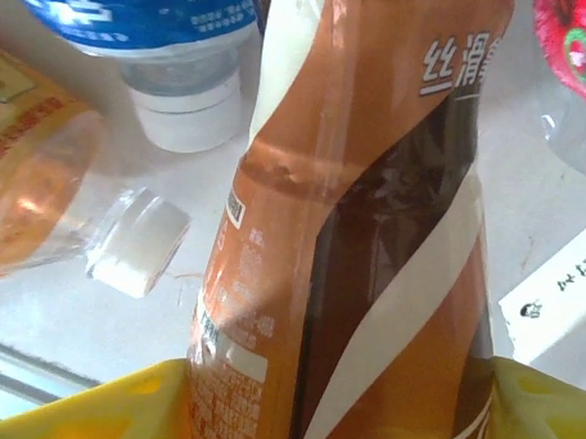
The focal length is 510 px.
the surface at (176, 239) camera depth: 16 cm.
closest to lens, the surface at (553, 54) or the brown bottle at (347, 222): The brown bottle at (347, 222).
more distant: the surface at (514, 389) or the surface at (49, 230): The surface at (49, 230).
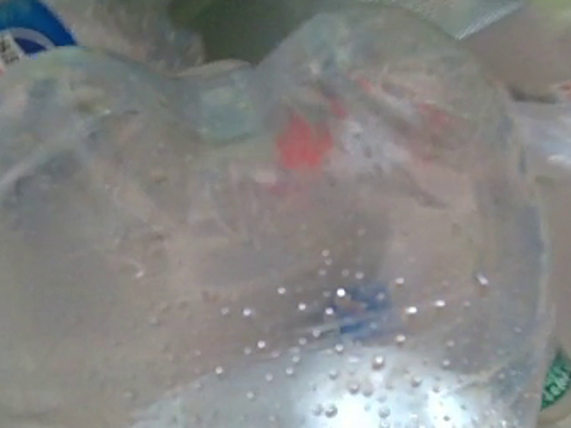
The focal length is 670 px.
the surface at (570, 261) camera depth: 41 cm.
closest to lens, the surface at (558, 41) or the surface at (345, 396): The surface at (345, 396).
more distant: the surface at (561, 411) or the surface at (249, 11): The surface at (561, 411).
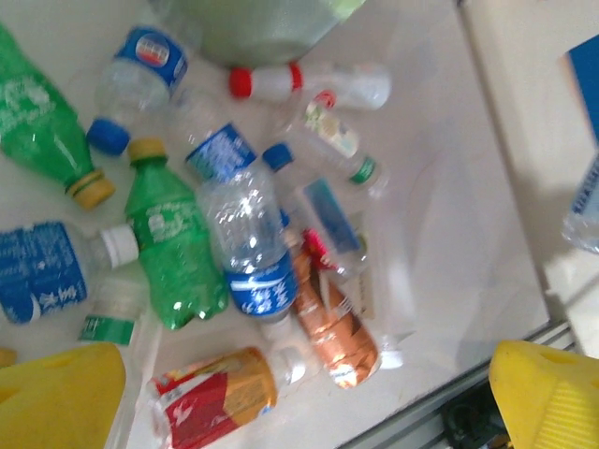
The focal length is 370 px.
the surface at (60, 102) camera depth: 27 cm.
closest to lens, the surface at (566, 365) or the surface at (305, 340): The surface at (566, 365).
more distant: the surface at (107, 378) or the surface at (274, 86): The surface at (274, 86).
